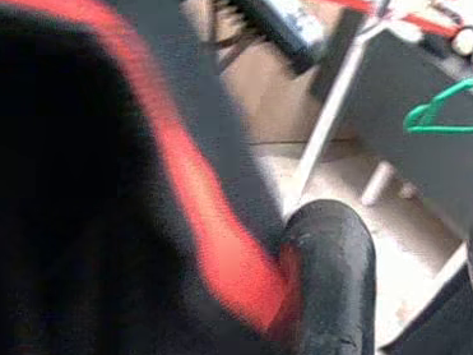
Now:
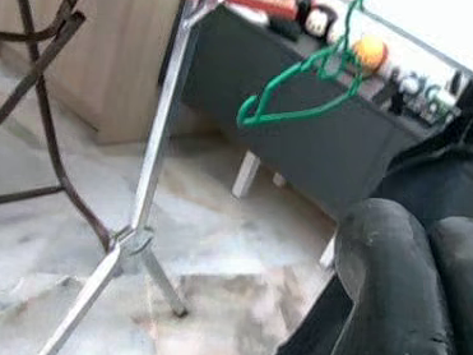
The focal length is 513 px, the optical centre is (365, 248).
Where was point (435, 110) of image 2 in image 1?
out of view
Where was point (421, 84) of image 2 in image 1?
out of view
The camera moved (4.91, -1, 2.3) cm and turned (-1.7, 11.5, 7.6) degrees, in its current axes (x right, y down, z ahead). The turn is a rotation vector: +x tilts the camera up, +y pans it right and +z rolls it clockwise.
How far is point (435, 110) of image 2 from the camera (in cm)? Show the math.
In image 1: out of view, so can't triangulate
Depth ≈ 154.0 cm
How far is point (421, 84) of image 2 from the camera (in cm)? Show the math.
In image 1: out of view, so can't triangulate
Depth ≈ 158.5 cm
